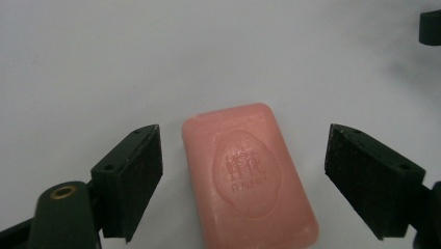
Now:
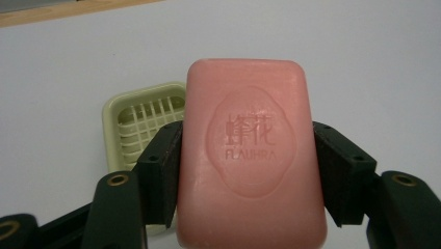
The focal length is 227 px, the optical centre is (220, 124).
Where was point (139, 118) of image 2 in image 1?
out of view
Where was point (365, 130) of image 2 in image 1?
[150, 113]
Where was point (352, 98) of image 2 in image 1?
[139, 67]
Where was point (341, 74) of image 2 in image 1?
[131, 34]
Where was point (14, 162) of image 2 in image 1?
out of view
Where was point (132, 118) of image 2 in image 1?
out of view
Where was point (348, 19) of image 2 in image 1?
out of view
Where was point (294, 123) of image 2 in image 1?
moved
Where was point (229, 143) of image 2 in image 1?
moved
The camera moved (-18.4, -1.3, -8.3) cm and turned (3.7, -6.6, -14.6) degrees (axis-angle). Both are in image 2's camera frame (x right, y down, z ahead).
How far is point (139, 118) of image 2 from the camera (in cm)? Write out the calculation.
Same point in image 1: out of view, so can't triangulate
Estimated depth ≈ 21.7 cm
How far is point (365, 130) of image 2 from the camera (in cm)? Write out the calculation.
Same point in image 1: (150, 113)
Lens distortion: small
With the camera's turn undone = (150, 113) rotated by (-3.7, 6.6, 14.6) degrees = (181, 114)
Disparity in x = 181 - 365 = -184 px
Pixels from centre = 181 - 220 = -39 px
Depth = (focal length * move right - pixels from centre * move ahead) / disparity = (227 * (-18.4) - (-39) * (-8.3)) / (-184) = (-4176.8 - 323.7) / (-184) = -4500.5 / (-184) = 24.5 cm
